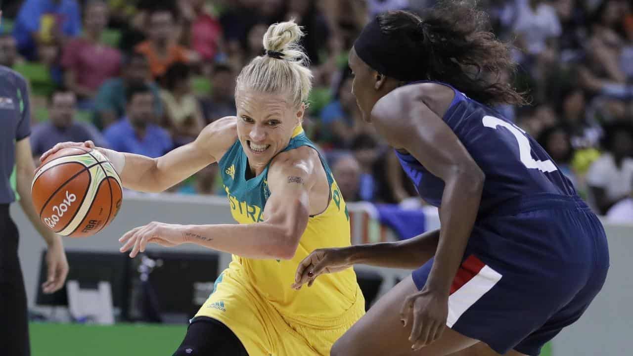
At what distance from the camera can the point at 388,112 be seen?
505 cm

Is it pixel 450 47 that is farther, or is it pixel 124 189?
pixel 124 189

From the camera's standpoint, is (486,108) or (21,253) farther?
(21,253)

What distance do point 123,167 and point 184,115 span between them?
933 cm

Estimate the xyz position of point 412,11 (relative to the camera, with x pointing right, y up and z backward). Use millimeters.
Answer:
(359, 622, -6000)

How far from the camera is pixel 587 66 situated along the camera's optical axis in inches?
917

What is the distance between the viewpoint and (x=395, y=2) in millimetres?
21344

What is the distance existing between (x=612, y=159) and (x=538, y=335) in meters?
13.4

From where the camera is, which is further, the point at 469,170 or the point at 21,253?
the point at 21,253

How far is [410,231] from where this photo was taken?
13297mm

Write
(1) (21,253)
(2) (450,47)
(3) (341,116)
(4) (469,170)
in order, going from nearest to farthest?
1. (4) (469,170)
2. (2) (450,47)
3. (1) (21,253)
4. (3) (341,116)

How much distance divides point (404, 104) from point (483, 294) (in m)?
0.68

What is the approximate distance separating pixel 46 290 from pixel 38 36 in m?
9.12

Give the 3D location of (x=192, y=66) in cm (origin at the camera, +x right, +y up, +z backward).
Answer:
(-144, 129, -1866)

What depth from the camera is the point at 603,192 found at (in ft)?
57.9

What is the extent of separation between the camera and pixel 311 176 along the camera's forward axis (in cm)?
662

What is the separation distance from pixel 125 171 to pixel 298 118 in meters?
0.94

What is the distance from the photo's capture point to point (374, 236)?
1323 centimetres

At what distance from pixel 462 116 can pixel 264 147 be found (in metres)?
1.53

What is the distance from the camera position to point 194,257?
12.6 meters

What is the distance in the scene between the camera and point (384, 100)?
5.12 metres

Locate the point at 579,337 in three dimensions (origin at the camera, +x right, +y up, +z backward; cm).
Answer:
(207, -126, -1265)

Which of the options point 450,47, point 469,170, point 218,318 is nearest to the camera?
point 469,170
